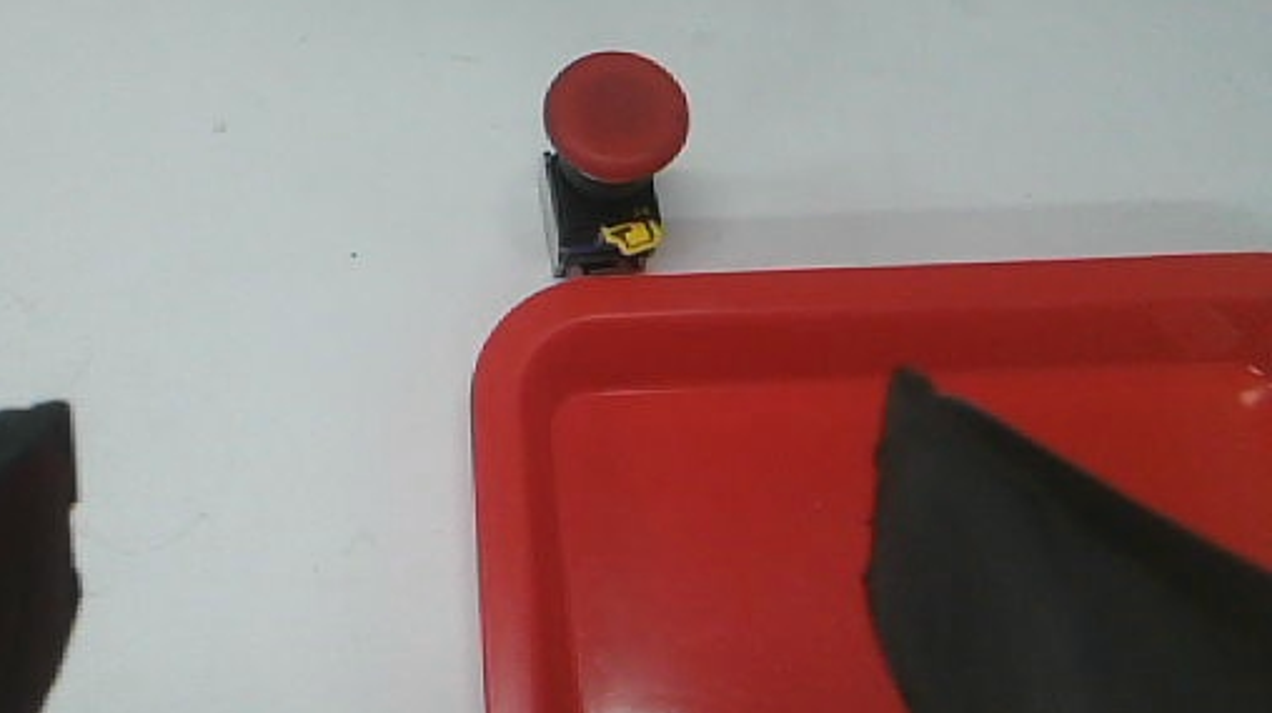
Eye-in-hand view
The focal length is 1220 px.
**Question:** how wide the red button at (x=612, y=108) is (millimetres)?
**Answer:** 37 millimetres

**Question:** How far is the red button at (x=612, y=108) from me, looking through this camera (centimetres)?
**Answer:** 32.2 centimetres

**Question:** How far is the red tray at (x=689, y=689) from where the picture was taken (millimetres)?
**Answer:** 325 millimetres

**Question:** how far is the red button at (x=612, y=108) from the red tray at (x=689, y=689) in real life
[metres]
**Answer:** 0.154 metres

